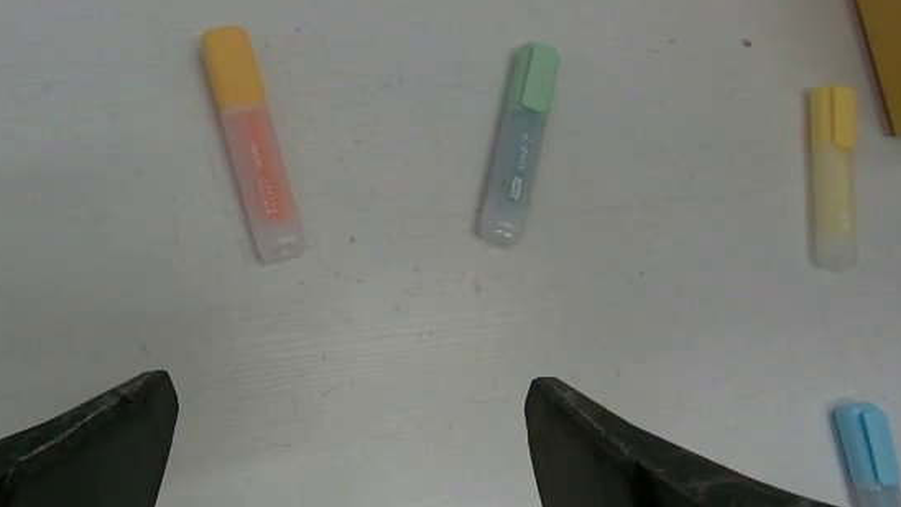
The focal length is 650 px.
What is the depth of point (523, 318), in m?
0.34
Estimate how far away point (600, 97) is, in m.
0.37
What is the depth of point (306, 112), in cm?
33.2
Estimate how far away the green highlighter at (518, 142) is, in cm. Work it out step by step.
Actual span ~ 2.3 cm
Opposite edges: (498, 138), (540, 147)
Span in the image = sqrt((540 - 498)**2 + (147 - 138)**2) = 43 px
Distance from the camera = focal length * actual span / span in the image = 650 * 2.3 / 43 = 34.8 cm
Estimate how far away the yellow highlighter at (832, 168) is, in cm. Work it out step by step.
Actual span ~ 11.5 cm
Opposite edges: (832, 86), (834, 270)
Span in the image = sqrt((834 - 832)**2 + (270 - 86)**2) = 184 px
Distance from the camera = focal length * actual span / span in the image = 650 * 11.5 / 184 = 40.6 cm
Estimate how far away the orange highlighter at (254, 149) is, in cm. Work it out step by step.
Actual span ~ 11.7 cm
Opposite edges: (221, 28), (284, 259)
Span in the image = sqrt((284 - 221)**2 + (259 - 28)**2) = 239 px
Distance from the camera = focal length * actual span / span in the image = 650 * 11.7 / 239 = 31.8 cm
